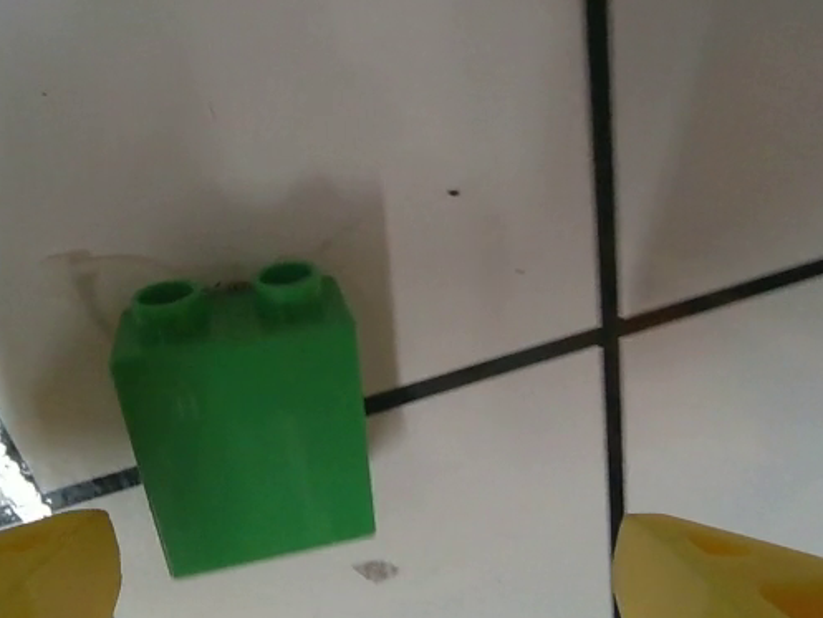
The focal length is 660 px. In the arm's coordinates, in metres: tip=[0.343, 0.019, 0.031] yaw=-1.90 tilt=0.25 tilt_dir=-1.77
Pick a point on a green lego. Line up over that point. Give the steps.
Green lego: pixel (235, 376)
Where the gripper would land: (357, 520)
Offset right in the image ≈ -0.017 m
Offset up in the image ≈ 0.027 m
Image right, in the arm's axes = (cos(yaw), sin(yaw)) = (cos(-1.90), sin(-1.90)) = (-0.323, -0.946)
Image up, in the arm's axes = (-sin(yaw), cos(yaw)) = (0.946, -0.323)
Move = offset right × image right + offset up × image up = -0.017 × (-0.323, -0.946) + 0.027 × (0.946, -0.323) = (0.031, 0.007) m
Target = tip + move = (0.343, 0.019) + (0.031, 0.007) = (0.374, 0.026) m
Length of the move = √(0.031² + 0.007²) = 0.032 m
Already lined up (within 0.02 m)? 0.032 ≥ 0.02, so no
